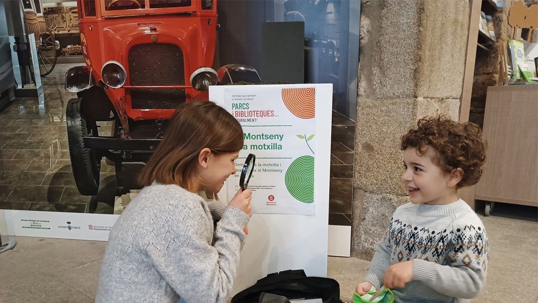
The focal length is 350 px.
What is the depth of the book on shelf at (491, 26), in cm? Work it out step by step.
Edges: (488, 15), (493, 40)
Physical span ≈ 23.0 cm
Span in the image = √((493 - 488)² + (40 - 15)²) = 25 px
Distance = focal length · physical span / span in the image = 350 · 23.0 / 25 = 322.0 cm
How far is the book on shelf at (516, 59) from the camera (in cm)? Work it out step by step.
Edges: (515, 39), (520, 79)
Physical span ≈ 37.7 cm
Span in the image = √((520 - 515)² + (79 - 39)²) = 40 px
Distance = focal length · physical span / span in the image = 350 · 37.7 / 40 = 329.9 cm
